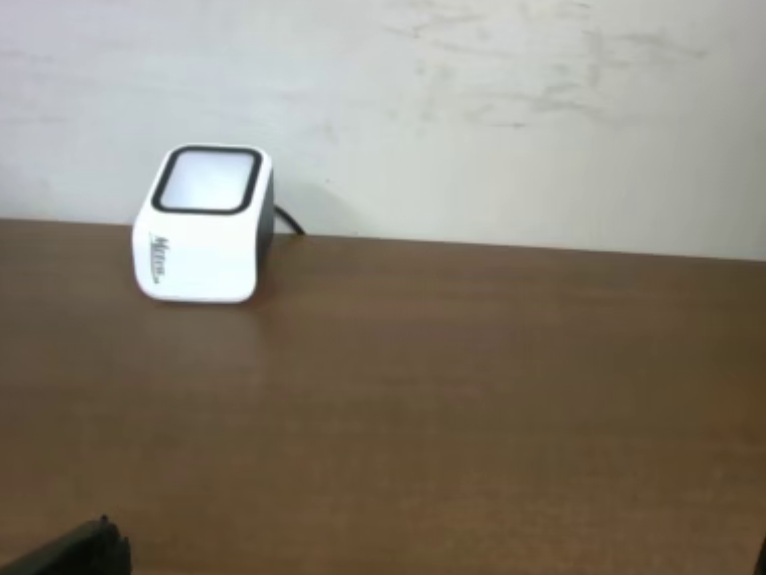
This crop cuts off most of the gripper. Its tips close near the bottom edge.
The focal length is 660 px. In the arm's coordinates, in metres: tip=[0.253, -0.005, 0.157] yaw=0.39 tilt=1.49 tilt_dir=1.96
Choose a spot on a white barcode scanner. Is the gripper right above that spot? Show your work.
White barcode scanner: pixel (206, 224)
Going straight down, the gripper lands: below the picture
Offset right in the picture ≈ -0.169 m
Offset up in the picture ≈ 0.382 m
Picture right, in the arm's axes = (cos(yaw), sin(yaw)) = (cos(0.39), sin(0.39)) = (0.925, 0.380)
Picture up, in the arm's axes = (-sin(yaw), cos(yaw)) = (-0.380, 0.925)
Move = offset right × picture right + offset up × picture up = -0.169 × (0.925, 0.380) + 0.382 × (-0.380, 0.925) = (-0.301, 0.289) m
Goal = tip + move = (0.253, -0.005) + (-0.301, 0.289) = (-0.048, 0.284) m
Distance to move = √((-0.301)² + 0.289²) = 0.417 m
Lined up (within 0.02 m)? 0.417 ≥ 0.02, so no
